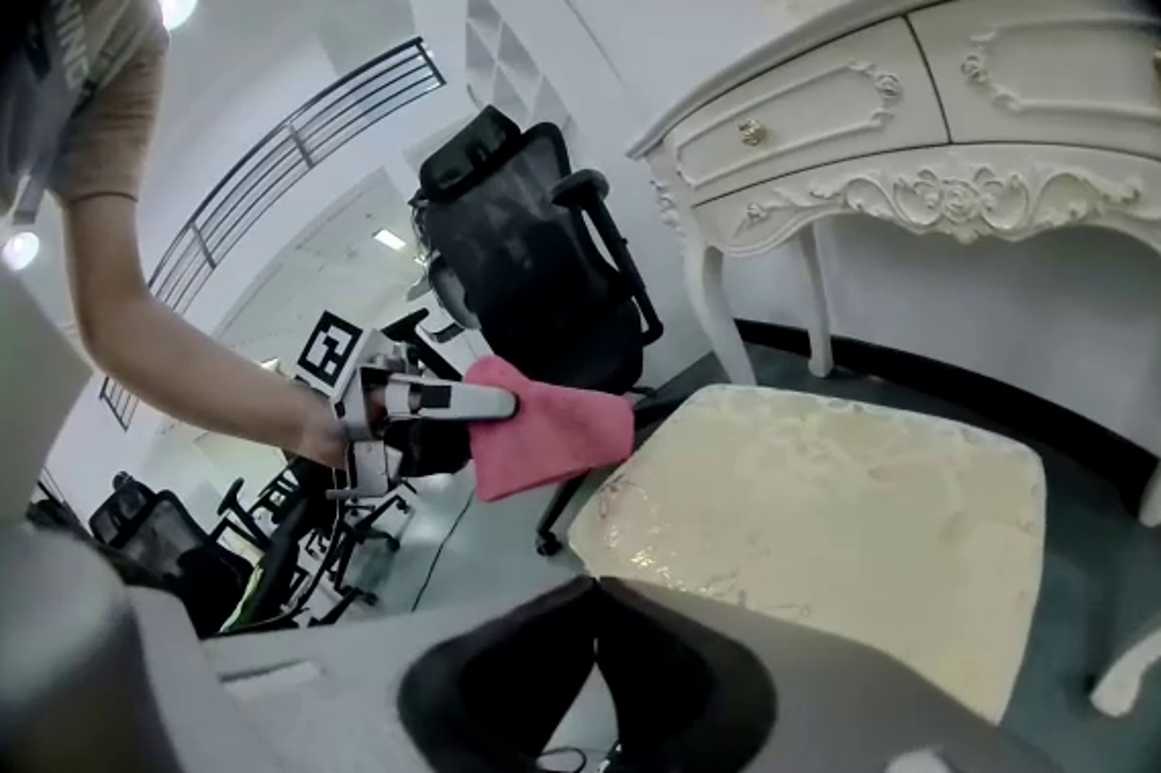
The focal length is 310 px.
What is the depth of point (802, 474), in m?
0.200
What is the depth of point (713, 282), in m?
0.562
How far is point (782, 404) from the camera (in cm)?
26.5
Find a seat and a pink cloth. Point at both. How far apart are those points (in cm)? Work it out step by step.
Seat: pixel (502, 211), depth ~ 81.5 cm
Pink cloth: pixel (566, 431), depth ~ 27.2 cm
Offset across the image ~ 71.9 cm
Depth offset = 81.5 - 27.2 = 54.3 cm
Straight-line distance = sqrt(offset across the image**2 + depth offset**2) = sqrt(71.9**2 + 54.3**2) = 90.1 cm
